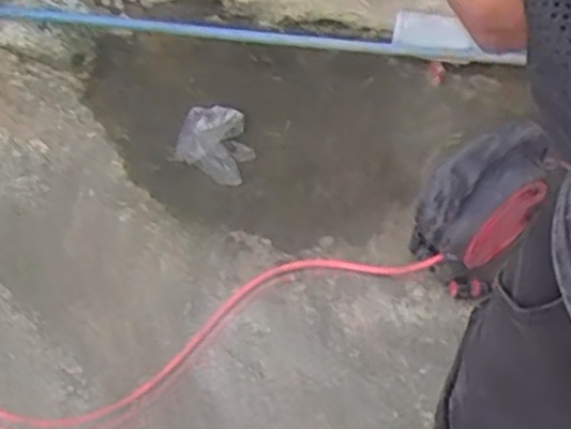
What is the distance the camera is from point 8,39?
1.74m

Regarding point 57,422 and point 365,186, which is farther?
point 365,186

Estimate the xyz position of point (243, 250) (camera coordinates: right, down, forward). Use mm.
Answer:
(-75, 64, 1462)

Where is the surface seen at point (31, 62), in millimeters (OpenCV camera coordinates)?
(-532, -318, 1726)

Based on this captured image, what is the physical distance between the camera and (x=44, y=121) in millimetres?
1650

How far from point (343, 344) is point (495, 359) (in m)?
0.85

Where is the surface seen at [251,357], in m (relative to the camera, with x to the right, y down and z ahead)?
(-0.057, 0.237, 1.349)

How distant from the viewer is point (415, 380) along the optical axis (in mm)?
1301

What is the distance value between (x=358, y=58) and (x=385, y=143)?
0.21 metres

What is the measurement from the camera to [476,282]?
4.422 ft

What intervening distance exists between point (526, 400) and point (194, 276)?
3.304ft

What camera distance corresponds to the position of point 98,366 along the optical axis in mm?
1368

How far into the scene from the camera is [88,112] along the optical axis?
168.6cm

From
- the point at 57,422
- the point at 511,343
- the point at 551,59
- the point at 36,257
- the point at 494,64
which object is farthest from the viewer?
the point at 494,64

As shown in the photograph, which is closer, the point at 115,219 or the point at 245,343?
the point at 245,343

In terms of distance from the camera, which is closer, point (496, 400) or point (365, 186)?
point (496, 400)

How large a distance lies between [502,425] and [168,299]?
3.195 feet

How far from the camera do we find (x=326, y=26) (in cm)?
172.4

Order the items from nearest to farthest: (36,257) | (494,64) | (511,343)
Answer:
(511,343) < (36,257) < (494,64)

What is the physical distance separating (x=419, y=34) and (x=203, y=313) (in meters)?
0.70

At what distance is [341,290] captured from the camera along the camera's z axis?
1404mm

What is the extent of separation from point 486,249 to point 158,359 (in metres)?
0.58

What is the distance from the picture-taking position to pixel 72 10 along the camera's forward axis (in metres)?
1.80
